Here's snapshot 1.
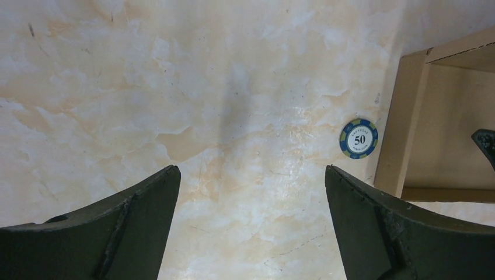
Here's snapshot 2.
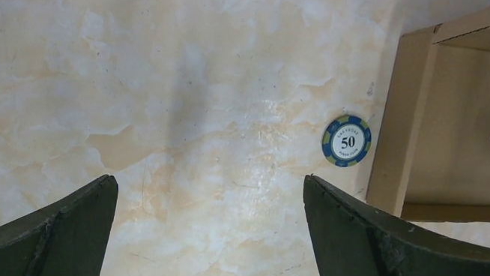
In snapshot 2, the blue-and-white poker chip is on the right.
